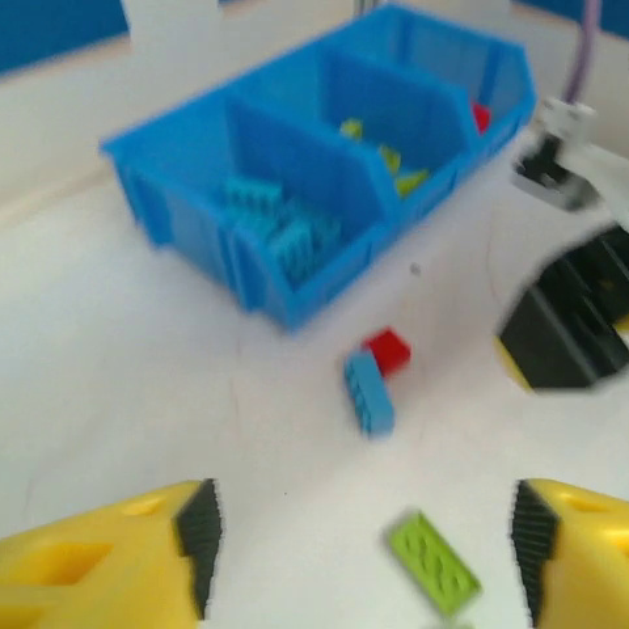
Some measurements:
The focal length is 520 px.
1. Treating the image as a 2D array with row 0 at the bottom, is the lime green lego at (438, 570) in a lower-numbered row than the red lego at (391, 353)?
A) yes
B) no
A) yes
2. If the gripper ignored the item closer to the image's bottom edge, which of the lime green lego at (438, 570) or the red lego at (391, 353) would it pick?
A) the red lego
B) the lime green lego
A) the red lego
